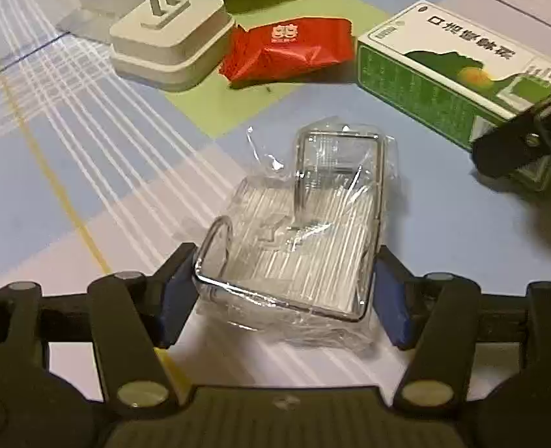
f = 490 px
depth at the point at (x=75, y=3) (mm):
290
the point at (x=422, y=238) vs the point at (x=19, y=12) farther:
point at (x=19, y=12)
measured depth of the point at (x=232, y=32) (mm):
263
Euclidean the point at (x=19, y=12)–the point at (x=75, y=3) (mm):
90
the point at (x=152, y=249) z distance from camera (mm):
195
the point at (x=152, y=249)–the point at (x=232, y=32) distance (mm):
139
estimated 3D distance, the point at (x=548, y=228) to the point at (x=422, y=238) (mm):
56
